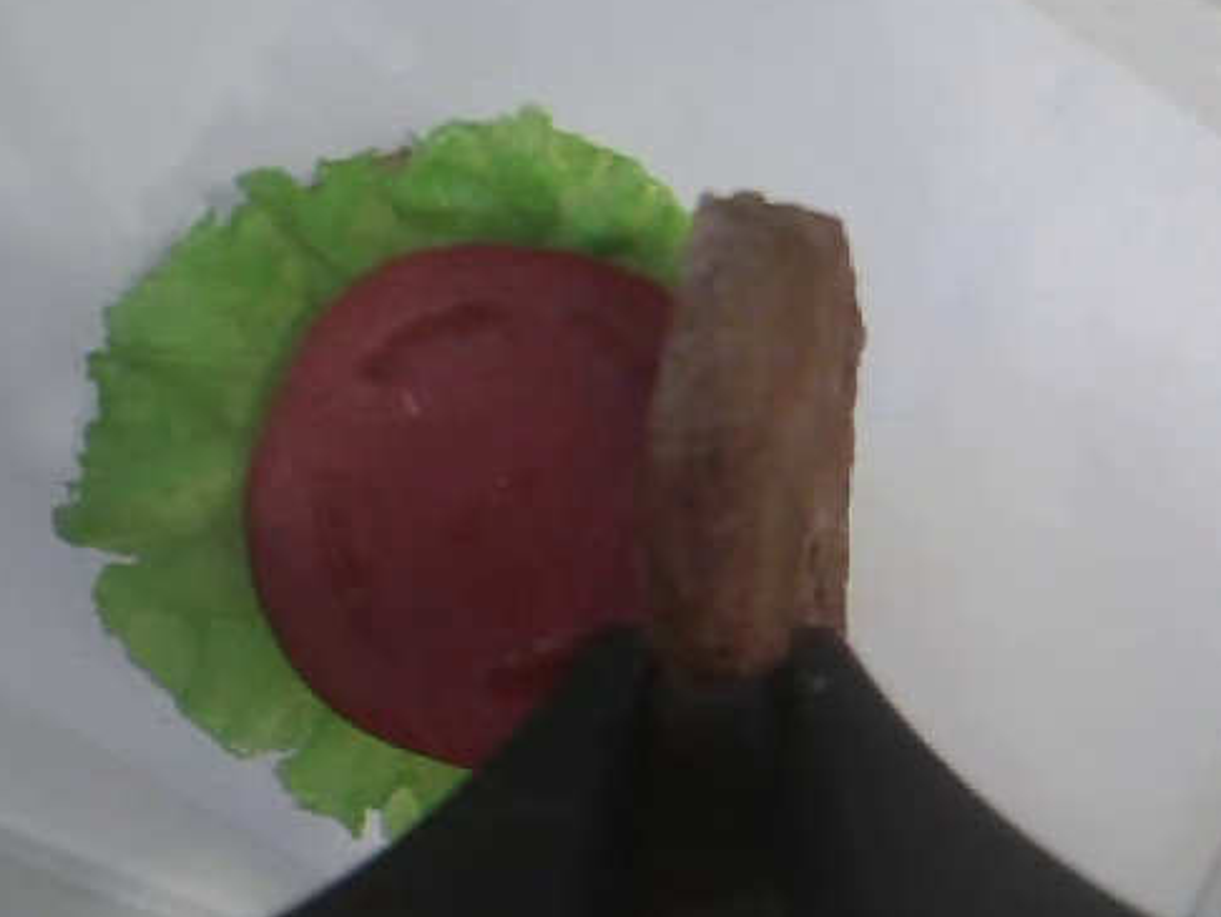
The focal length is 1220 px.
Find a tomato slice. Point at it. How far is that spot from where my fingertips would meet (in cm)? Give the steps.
Where the fingertips would meet: at (716, 720), depth: about 12.2 cm
Tomato slice: at (448, 468), depth: about 19.0 cm
Ahead = object depth - fingertip depth = 19.0 - 12.2 = 6.8 cm
Right of the fingertips: about -4.2 cm
Down from the fingertips: about -2.5 cm
Straight-line distance = sqrt(ahead^2 + right^2 + down^2) = sqrt(6.8^2 + (-4.2)^2 + (-2.5)^2) = 8.4 cm
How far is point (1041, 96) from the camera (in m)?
0.216
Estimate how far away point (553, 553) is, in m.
0.193
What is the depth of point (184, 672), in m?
0.202
